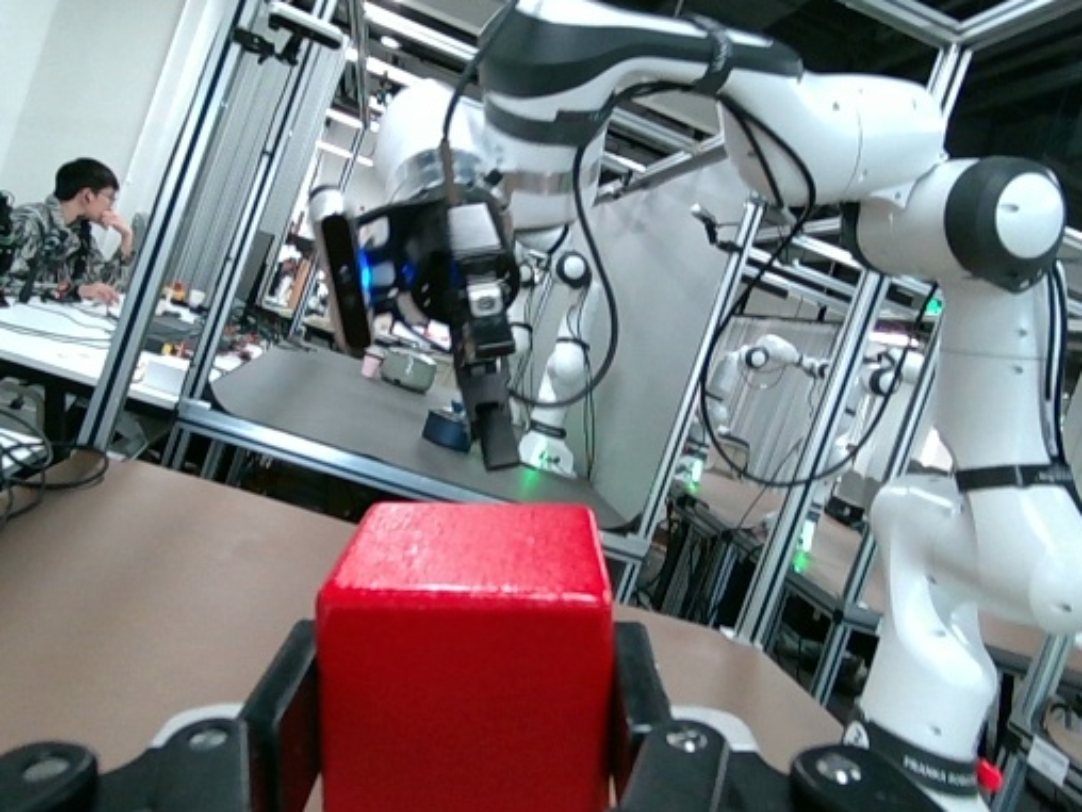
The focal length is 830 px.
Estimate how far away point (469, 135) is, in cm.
60.8
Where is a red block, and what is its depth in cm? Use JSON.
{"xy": [463, 629], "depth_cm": 13.5}
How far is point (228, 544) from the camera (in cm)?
115.4
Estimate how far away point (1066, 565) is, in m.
0.70
